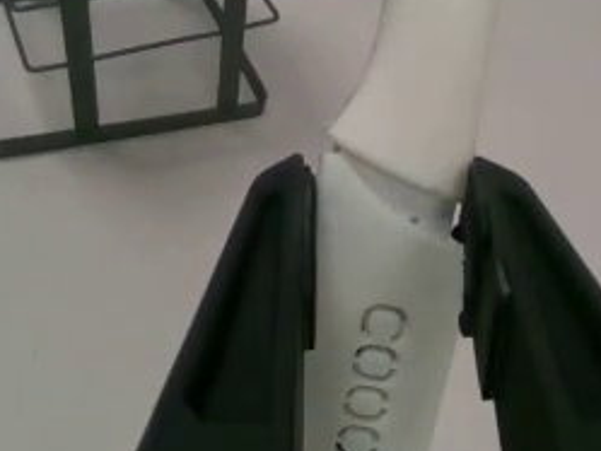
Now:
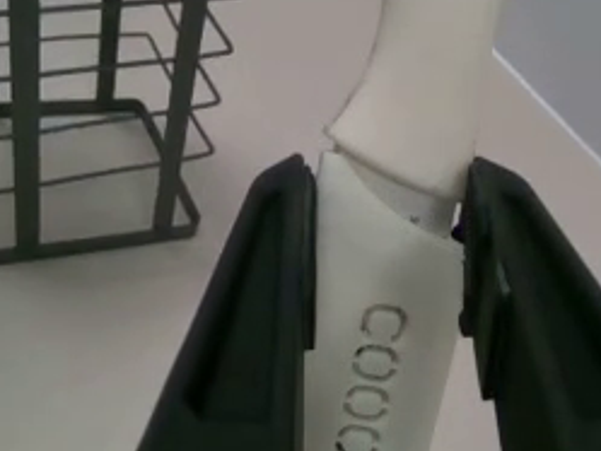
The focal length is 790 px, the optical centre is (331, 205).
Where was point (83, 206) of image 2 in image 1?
[141, 87]
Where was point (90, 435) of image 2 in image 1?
[163, 320]
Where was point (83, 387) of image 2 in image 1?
[153, 271]
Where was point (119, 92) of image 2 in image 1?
out of view
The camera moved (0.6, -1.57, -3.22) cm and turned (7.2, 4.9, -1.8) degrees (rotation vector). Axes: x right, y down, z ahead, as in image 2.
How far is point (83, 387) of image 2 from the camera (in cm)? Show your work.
Match in image 1: (153, 271)
Lens distortion: small
Without the rotation = (153, 271) rotated by (-7.2, -4.9, 1.8) degrees = (73, 368)
Parallax in y = 368 - 387 = -19 px
Pixels from centre = 368 - 205 = 163 px
Depth = (focal length * move down - pixels from centre * move ahead) / parallax = (790 * (-1.57) - 163 * (-3.22)) / (-19) = (-1240.3 - (-524.86)) / (-19) = -715.44 / (-19) = 37.7 cm
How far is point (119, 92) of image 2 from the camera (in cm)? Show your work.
Match in image 1: out of view, so can't triangulate
Estimated depth: about 52.8 cm
